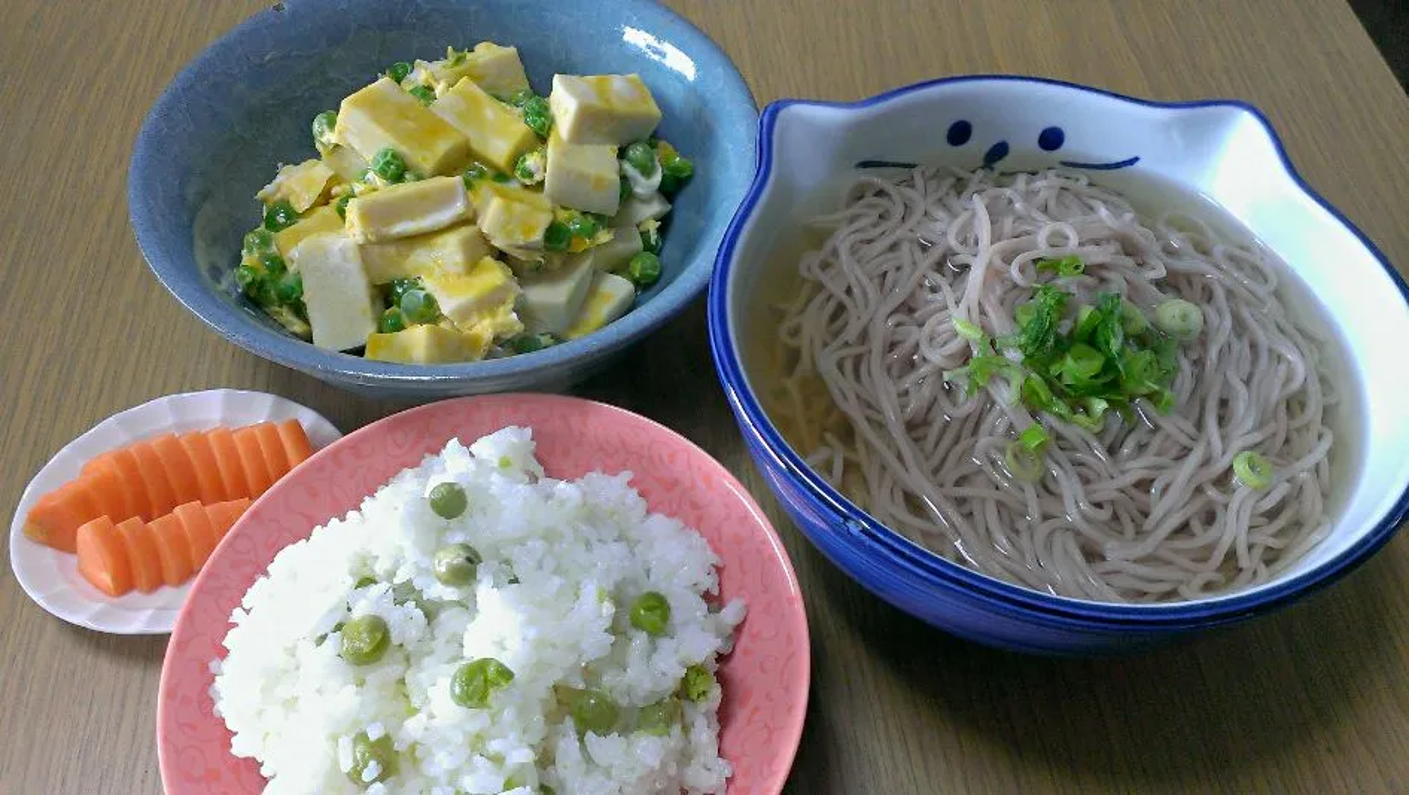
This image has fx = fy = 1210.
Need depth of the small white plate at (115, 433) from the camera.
~12.7 inches.

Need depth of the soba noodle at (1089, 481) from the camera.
~11.5 inches.

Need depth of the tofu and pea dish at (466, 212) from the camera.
~13.1 inches.

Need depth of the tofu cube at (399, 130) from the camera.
~13.4 inches.

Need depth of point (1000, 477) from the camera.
~11.5 inches.

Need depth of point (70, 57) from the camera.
~16.6 inches.

